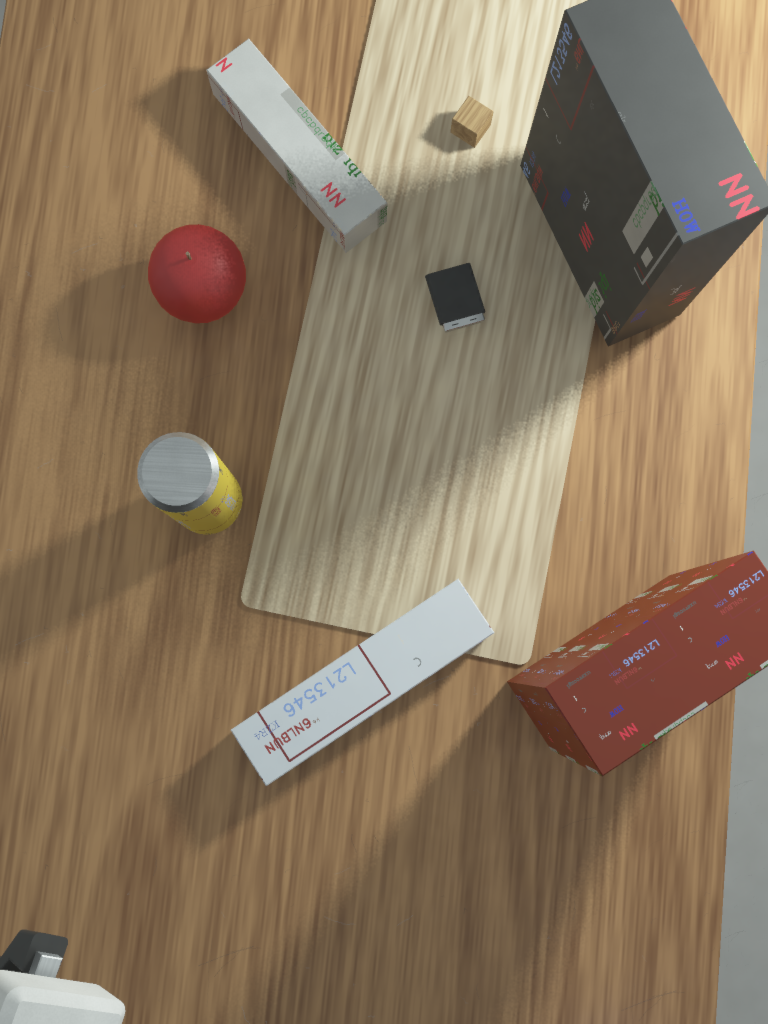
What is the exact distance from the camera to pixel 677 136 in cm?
66.3

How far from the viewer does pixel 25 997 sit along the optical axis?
1.351 ft

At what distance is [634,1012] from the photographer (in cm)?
80.6

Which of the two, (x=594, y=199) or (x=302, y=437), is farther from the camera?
(x=302, y=437)

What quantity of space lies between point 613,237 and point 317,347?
24.2cm

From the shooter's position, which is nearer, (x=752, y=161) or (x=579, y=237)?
(x=752, y=161)

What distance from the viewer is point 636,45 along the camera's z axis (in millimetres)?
671

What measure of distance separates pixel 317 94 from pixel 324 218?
0.117m

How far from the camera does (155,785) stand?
826mm

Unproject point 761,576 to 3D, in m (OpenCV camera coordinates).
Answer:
(0.221, 0.038, 0.653)

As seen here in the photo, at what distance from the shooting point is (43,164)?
0.889 m

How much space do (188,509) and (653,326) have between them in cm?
39.3

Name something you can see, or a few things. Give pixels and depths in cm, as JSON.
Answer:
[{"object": "box", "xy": [297, 145], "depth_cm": 84.8}, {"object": "block", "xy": [471, 121], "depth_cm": 86.7}]

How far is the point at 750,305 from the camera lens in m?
0.876

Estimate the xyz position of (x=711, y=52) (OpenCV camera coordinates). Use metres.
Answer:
(0.265, -0.372, 0.904)

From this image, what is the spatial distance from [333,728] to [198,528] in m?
0.173

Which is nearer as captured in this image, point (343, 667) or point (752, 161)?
point (752, 161)

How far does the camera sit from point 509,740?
831 mm
